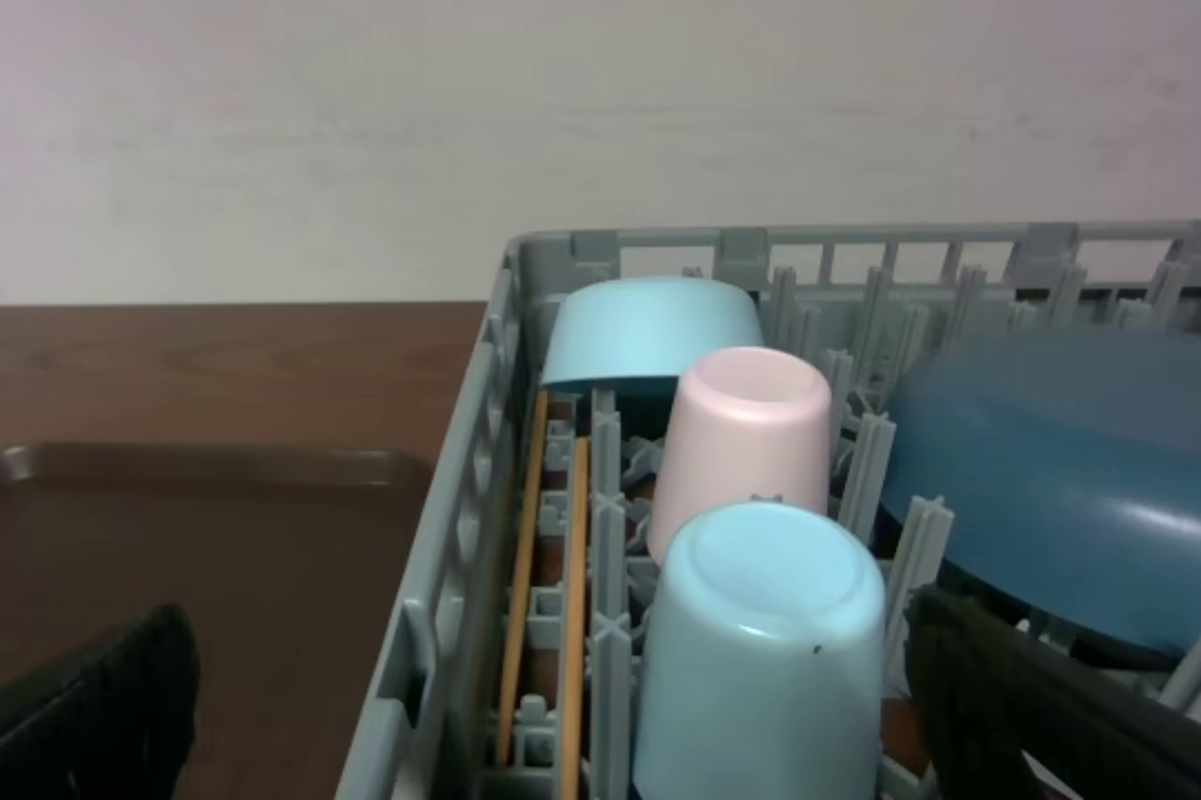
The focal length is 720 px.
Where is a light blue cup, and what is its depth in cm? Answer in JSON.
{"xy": [761, 658], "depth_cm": 17.4}
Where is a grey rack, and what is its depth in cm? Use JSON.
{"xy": [866, 325], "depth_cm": 43.7}
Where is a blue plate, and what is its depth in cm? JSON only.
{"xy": [1079, 430], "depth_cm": 25.0}
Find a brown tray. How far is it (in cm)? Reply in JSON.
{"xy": [65, 534], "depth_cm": 38.0}
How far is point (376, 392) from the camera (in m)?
0.503
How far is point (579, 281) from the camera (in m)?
0.478
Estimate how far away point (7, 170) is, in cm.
61.2
